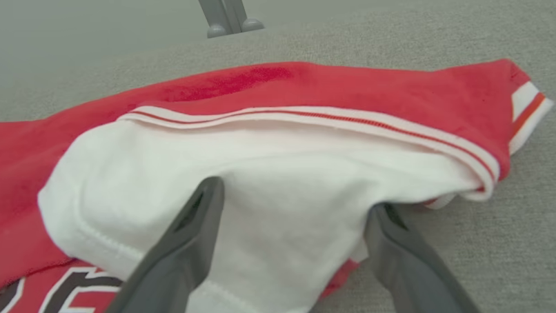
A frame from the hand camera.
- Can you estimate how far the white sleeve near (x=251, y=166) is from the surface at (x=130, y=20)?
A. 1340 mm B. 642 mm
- B
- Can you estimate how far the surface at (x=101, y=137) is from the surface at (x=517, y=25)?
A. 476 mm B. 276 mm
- B
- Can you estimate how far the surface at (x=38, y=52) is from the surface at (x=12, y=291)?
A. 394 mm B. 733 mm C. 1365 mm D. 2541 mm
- B
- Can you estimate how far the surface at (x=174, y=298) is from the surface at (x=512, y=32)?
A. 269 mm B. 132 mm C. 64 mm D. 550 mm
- A
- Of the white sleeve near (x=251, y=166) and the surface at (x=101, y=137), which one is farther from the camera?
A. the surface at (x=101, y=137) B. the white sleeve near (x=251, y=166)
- A
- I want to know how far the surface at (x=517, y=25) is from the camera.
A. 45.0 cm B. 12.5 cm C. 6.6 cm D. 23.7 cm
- D
